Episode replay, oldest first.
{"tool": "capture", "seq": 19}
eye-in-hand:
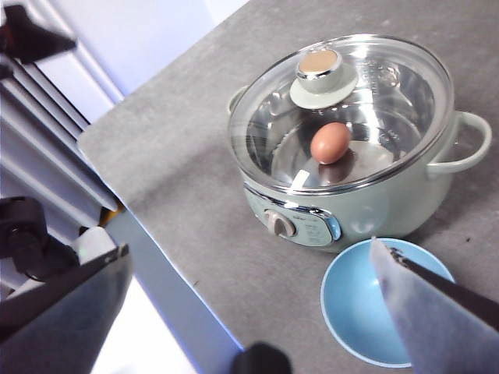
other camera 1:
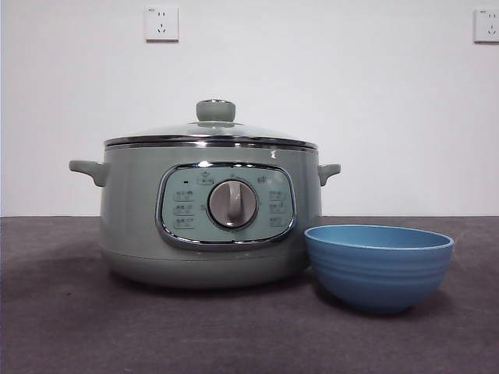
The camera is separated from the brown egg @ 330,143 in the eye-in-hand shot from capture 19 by 42.2 centimeters.
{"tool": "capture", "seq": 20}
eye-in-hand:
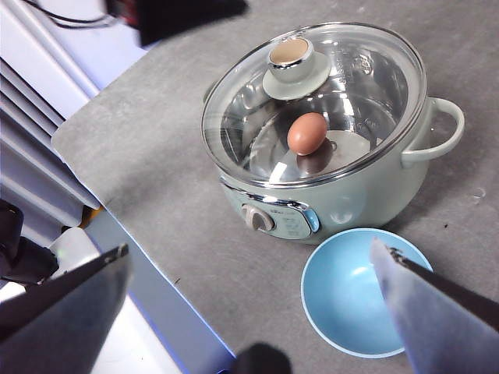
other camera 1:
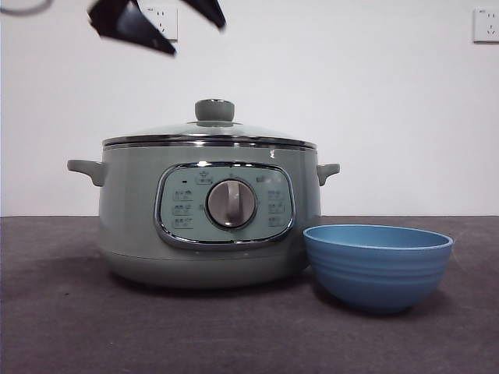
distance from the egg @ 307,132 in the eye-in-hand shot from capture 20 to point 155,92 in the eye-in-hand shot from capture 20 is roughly 45.1 centimeters
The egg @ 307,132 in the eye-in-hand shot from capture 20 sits 41.8 centimeters from the camera.
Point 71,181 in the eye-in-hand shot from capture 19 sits 168.6 centimeters from the camera.
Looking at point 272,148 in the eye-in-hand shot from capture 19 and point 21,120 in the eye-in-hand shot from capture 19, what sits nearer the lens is point 272,148 in the eye-in-hand shot from capture 19.
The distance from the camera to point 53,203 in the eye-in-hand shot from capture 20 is 163.7 centimeters.
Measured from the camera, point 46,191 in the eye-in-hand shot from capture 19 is 155.9 centimeters away.
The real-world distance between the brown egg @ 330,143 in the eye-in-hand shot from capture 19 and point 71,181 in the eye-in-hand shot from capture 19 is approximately 159.1 centimeters.
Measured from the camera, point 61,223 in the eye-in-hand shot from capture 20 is 171.7 centimeters away.
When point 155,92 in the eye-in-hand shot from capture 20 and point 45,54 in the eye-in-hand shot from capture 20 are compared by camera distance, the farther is point 45,54 in the eye-in-hand shot from capture 20.
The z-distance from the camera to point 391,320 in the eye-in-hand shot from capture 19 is 8.1 centimeters.
